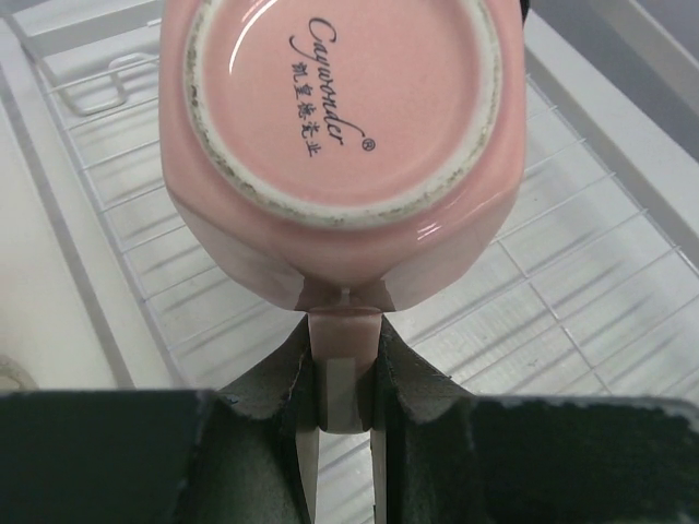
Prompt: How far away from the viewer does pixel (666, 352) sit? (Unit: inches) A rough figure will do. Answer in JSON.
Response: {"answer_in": 10}

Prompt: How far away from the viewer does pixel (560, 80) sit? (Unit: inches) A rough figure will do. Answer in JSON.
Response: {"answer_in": 13}

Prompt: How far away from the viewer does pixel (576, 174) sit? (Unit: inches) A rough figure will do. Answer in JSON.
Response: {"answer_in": 12}

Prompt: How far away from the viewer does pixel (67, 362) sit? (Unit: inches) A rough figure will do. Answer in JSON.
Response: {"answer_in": 9}

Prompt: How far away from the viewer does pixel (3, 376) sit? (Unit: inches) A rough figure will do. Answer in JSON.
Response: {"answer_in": 8}

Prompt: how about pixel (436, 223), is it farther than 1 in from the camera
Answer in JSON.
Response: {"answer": true}

